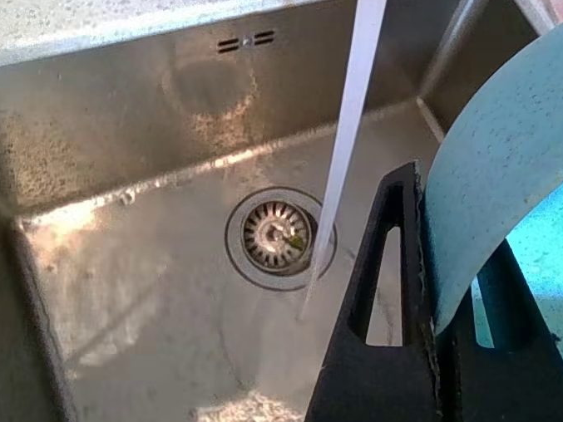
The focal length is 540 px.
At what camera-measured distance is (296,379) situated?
51.1 centimetres

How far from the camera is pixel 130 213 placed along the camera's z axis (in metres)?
0.551

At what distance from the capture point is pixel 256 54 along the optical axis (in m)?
0.465

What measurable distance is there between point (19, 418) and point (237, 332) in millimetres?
183

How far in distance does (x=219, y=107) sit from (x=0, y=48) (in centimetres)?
18.0

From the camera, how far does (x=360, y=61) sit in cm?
24.3

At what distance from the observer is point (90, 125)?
464mm

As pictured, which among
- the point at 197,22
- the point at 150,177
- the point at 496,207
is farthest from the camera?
the point at 150,177

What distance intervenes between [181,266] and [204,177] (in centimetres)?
9.6

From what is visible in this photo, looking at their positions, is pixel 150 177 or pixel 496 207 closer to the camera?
pixel 496 207

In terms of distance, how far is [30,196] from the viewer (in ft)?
1.684

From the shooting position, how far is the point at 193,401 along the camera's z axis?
1.616 feet

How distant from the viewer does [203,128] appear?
523 mm

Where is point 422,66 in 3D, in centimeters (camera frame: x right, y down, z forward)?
(15.7, -16.2, 58.4)

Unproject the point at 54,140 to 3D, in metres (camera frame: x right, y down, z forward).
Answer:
(-0.178, -0.056, 0.464)

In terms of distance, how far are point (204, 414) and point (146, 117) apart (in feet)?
0.859

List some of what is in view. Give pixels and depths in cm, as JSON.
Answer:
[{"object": "strainer drain", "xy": [276, 236], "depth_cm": 55.9}]

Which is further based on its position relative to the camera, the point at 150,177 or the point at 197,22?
the point at 150,177
